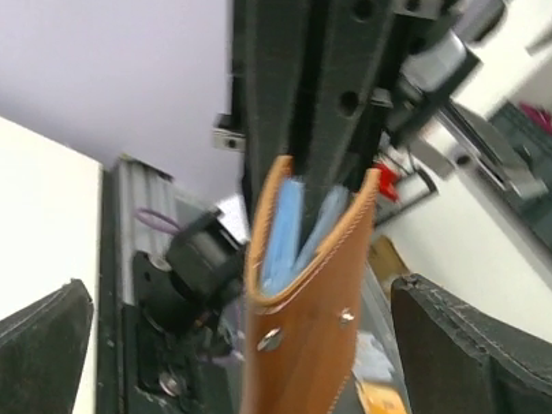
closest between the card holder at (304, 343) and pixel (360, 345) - The card holder at (304, 343)
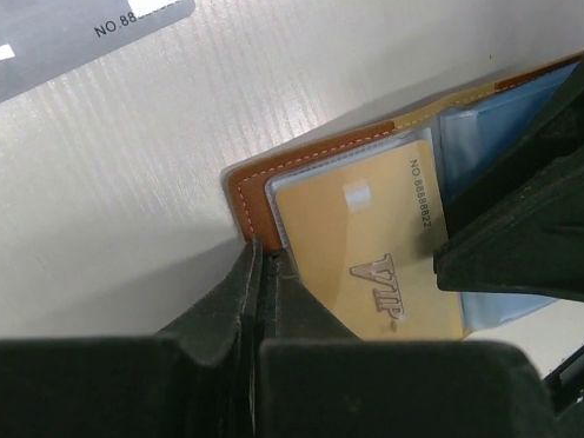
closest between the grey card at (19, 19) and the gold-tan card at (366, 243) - The grey card
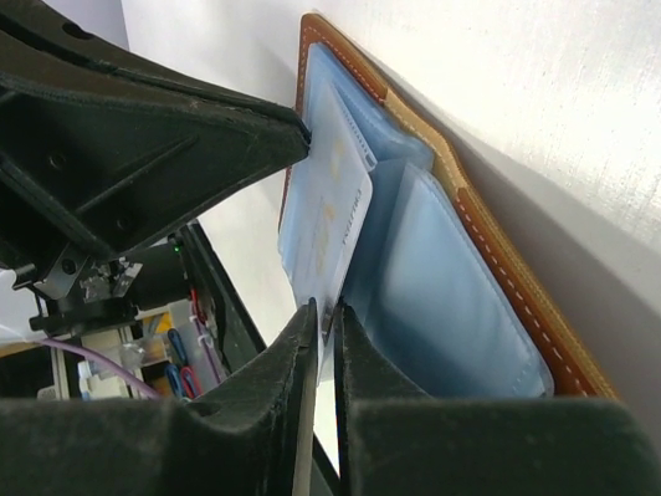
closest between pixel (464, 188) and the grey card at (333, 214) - Pixel (464, 188)
